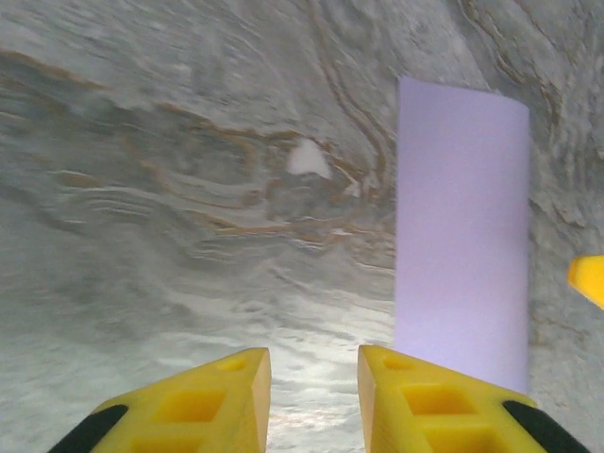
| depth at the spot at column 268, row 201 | 16.4 cm |
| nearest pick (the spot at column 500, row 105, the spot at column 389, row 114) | The spot at column 389, row 114 |
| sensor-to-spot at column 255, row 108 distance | 16.3 cm |
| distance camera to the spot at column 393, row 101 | 19.7 cm |
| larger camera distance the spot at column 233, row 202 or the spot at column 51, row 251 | The spot at column 233, row 202 |
